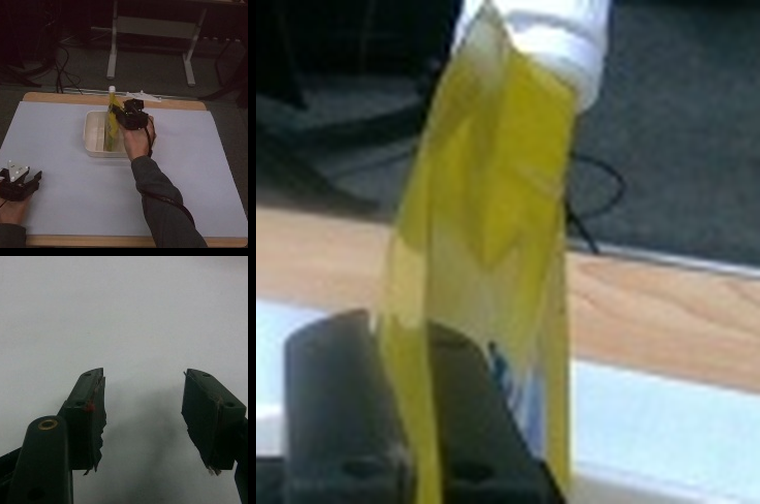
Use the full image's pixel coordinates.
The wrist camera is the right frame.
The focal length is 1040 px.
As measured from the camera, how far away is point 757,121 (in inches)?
68.67

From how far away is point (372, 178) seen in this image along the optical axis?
165.6cm

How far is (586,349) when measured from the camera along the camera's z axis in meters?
0.40

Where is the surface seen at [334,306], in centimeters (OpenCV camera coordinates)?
(-7.3, 2.3, 43.4)

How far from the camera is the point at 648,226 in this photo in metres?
1.56

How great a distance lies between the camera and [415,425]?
0.286 feet

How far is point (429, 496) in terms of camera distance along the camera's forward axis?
8.0 centimetres

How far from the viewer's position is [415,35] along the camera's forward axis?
1.75 m

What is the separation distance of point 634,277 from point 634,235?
1.12 m

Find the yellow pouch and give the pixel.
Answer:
[462,263]

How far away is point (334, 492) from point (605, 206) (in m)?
1.54

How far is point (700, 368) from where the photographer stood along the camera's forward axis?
1.298 ft

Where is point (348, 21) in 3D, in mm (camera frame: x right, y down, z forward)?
(-267, -381, 1740)
